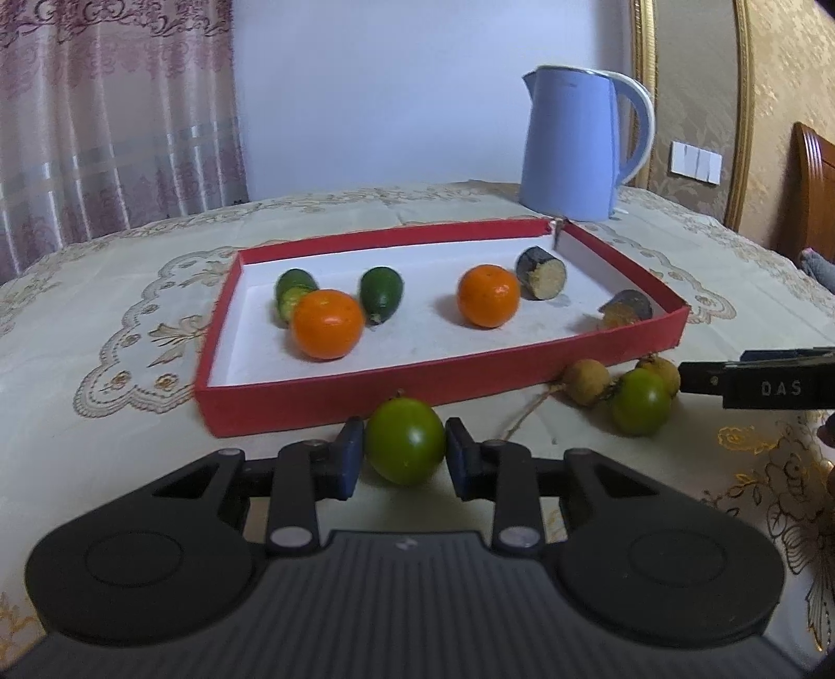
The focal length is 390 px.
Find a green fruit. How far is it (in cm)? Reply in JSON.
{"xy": [404, 432], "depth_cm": 13.5}
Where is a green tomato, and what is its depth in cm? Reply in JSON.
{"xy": [642, 401], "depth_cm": 16.5}
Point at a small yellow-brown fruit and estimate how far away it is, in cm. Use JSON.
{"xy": [665, 369], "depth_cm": 18.5}
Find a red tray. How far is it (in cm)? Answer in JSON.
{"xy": [300, 397], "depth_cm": 17.2}
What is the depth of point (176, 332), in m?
0.26
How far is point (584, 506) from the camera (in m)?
0.07
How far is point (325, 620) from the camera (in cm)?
4.2
